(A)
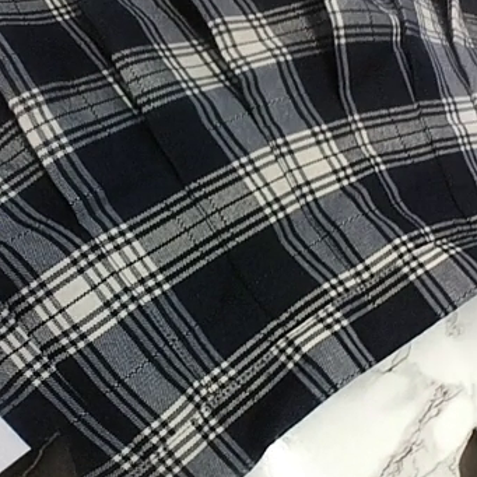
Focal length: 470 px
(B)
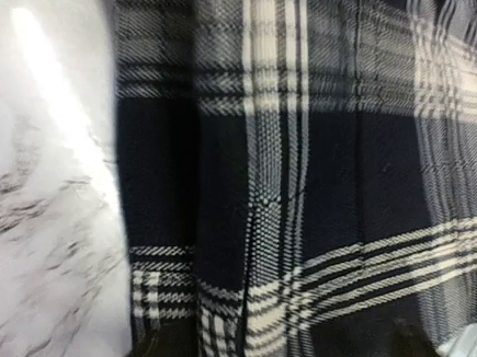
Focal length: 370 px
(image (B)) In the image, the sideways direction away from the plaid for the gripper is left.
